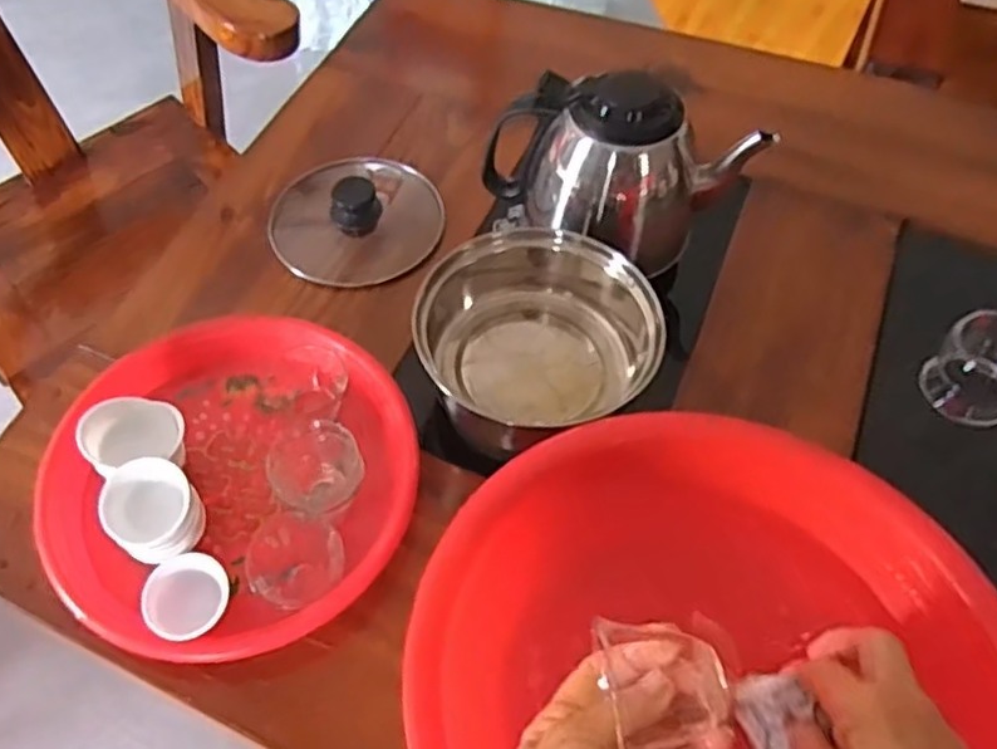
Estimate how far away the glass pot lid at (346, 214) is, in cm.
72.3
